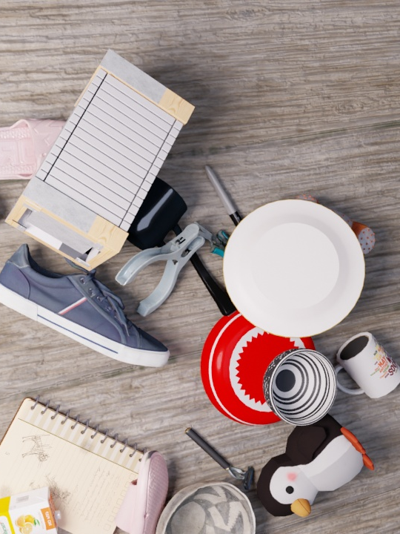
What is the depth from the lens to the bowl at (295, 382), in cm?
109.4
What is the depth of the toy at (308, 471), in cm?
113.9
